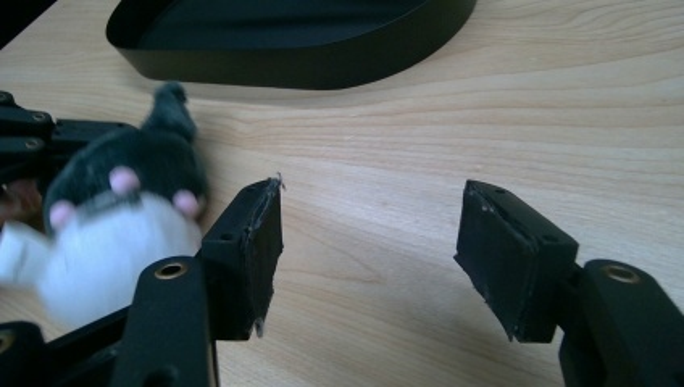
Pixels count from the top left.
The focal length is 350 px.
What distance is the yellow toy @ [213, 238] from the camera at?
not found
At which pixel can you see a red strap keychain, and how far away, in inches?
no red strap keychain visible
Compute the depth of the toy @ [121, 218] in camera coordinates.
5.1 inches
